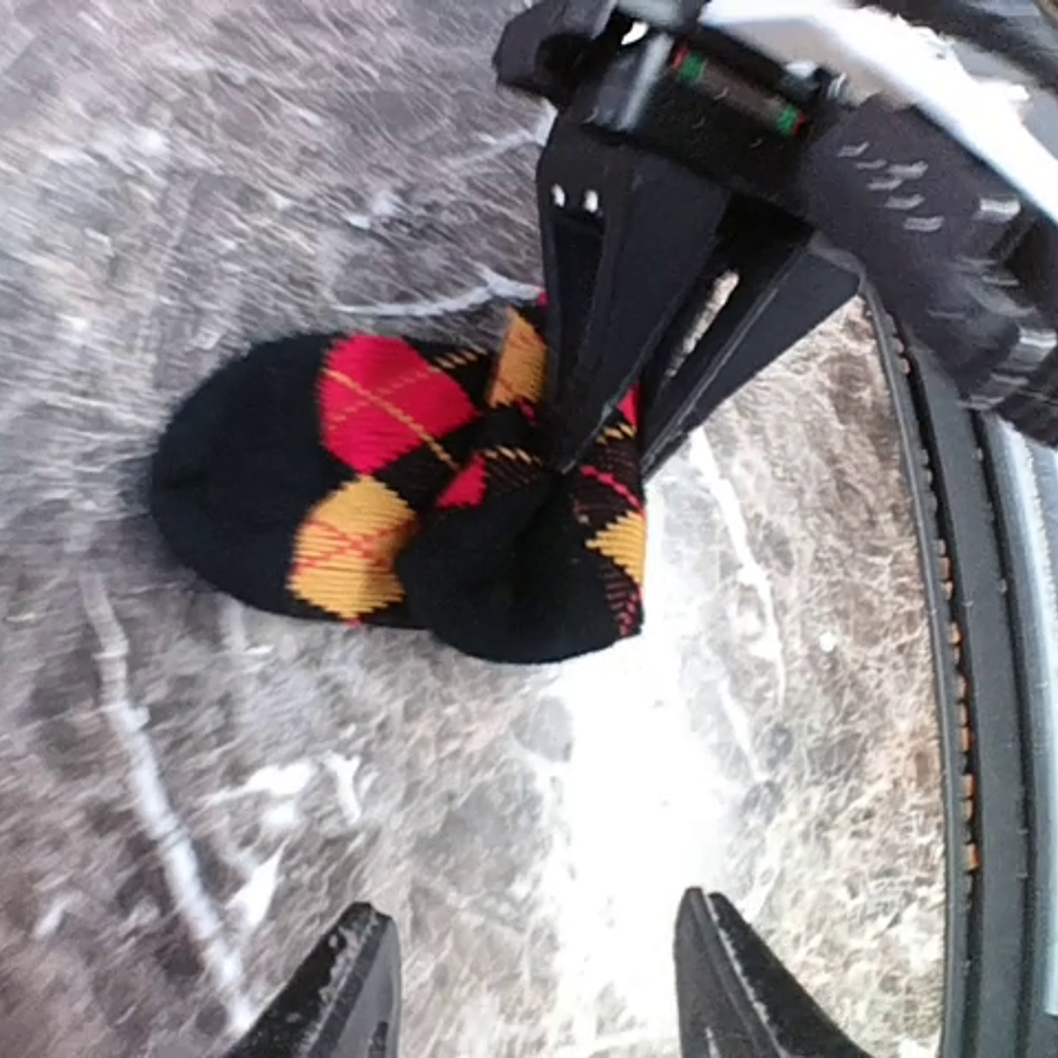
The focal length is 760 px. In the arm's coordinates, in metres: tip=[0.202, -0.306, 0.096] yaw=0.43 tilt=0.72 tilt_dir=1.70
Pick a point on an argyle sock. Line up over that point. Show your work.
Argyle sock: pixel (342, 479)
Spot straight below the gripper: (452, 844)
Gap right in the image: about -0.028 m
Gap up in the image: about 0.088 m
Image right, in the arm's axes = (cos(yaw), sin(yaw)) = (cos(0.43), sin(0.43)) = (0.909, 0.417)
Image up, in the arm's axes = (-sin(yaw), cos(yaw)) = (-0.417, 0.909)
Move = gap right * image right + gap up * image up = -0.028 * (0.909, 0.417) + 0.088 * (-0.417, 0.909) = (-0.062, 0.068) m
Target = tip + move = (0.202, -0.306) + (-0.062, 0.068) = (0.140, -0.238) m
Distance to move = sqrt((-0.062)^2 + 0.068^2) = 0.092 m
Lined up to begin with (within 0.02 m)? 0.092 >= 0.02, so no
